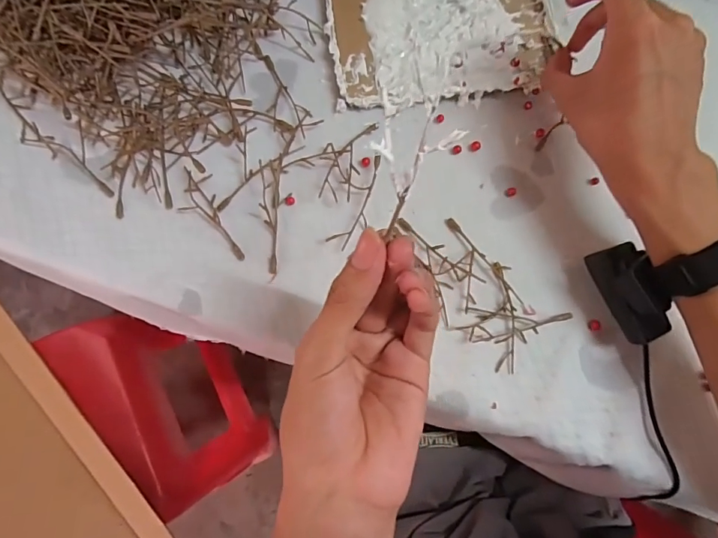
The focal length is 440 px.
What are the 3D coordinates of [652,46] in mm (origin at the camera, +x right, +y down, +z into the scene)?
(171, -130, 259)

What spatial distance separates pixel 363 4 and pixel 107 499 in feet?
2.090

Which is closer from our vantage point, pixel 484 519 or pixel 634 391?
pixel 634 391

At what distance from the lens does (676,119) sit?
0.271 m

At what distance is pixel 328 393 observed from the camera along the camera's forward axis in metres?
0.201

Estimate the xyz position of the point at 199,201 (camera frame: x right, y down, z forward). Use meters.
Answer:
(-0.123, -0.052, 0.342)

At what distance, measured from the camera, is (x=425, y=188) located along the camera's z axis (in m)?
0.357

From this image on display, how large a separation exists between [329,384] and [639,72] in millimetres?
252

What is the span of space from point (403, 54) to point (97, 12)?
233 millimetres

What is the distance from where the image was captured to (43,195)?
0.340 metres

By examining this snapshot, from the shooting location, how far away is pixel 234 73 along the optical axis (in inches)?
14.25

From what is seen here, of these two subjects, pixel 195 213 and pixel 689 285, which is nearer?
pixel 689 285

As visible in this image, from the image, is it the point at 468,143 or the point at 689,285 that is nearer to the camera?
the point at 689,285

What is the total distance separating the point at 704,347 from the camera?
28.8 cm

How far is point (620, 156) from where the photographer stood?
10.98 inches

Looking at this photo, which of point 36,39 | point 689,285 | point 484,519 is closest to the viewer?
point 689,285

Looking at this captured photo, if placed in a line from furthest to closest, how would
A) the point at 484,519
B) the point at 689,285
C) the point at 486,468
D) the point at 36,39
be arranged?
the point at 486,468
the point at 484,519
the point at 36,39
the point at 689,285

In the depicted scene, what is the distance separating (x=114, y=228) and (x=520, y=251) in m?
0.315

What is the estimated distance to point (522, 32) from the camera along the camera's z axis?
0.383 m

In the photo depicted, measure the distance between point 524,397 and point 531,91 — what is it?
0.818 ft

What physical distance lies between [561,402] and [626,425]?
51 mm

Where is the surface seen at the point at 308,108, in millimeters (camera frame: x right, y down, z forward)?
(-41, -131, 363)

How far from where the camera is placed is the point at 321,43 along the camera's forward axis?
0.375 m
